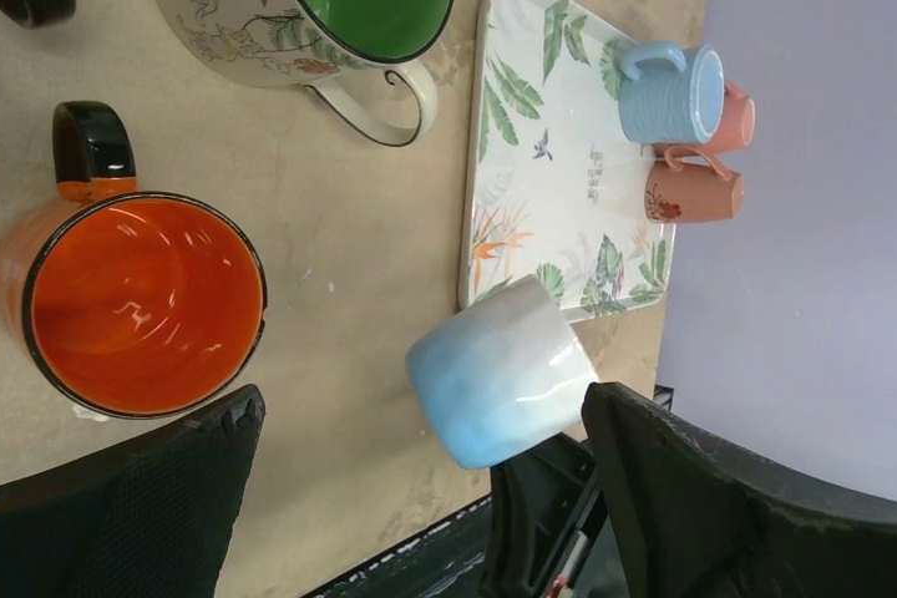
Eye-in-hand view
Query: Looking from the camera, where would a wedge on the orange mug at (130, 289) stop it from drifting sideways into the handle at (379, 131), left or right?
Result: right
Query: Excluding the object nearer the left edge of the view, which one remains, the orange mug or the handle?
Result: the handle
